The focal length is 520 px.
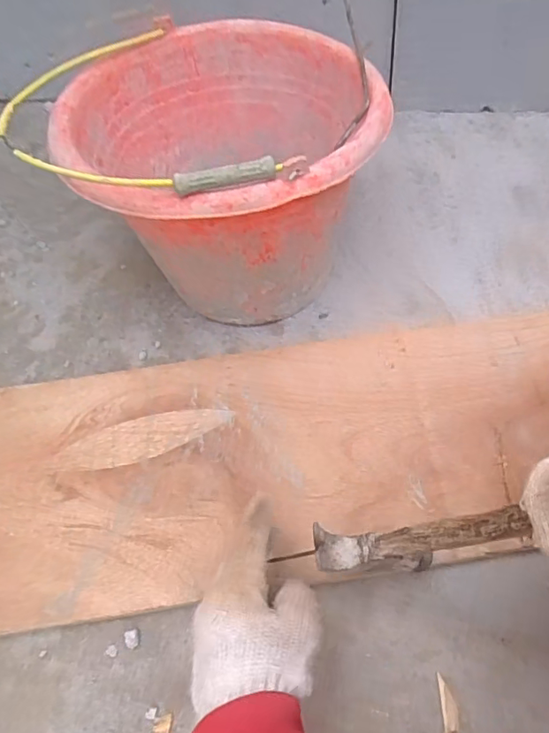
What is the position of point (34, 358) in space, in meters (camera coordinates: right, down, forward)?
(-0.257, -0.004, 0.610)

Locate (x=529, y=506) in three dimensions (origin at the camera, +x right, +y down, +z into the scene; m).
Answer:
(0.130, 0.071, 0.246)

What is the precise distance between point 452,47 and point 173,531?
0.708 metres

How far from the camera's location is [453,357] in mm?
515

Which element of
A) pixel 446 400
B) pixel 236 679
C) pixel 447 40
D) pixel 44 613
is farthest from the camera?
pixel 447 40

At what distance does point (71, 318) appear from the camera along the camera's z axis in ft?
2.088

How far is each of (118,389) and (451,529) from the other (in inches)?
14.20

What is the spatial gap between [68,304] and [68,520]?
27.6 centimetres

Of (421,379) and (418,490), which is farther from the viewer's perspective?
(421,379)

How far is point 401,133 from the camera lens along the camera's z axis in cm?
76.2

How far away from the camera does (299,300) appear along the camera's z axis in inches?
22.71

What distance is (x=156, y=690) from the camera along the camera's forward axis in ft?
1.318

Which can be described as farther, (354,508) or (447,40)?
(447,40)

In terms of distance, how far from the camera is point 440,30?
28.10 inches

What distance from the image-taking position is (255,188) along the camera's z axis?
0.416m

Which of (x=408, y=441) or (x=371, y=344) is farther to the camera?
(x=371, y=344)

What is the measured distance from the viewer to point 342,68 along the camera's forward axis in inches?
21.38

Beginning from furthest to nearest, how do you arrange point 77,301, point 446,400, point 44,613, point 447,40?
point 447,40 > point 77,301 > point 446,400 > point 44,613

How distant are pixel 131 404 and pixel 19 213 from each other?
353 mm

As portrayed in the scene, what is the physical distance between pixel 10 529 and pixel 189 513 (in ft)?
0.512

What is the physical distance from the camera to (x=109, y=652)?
421 mm

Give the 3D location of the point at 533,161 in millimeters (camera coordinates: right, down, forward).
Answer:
(353, -275, 707)

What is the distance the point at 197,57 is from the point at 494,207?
381 millimetres
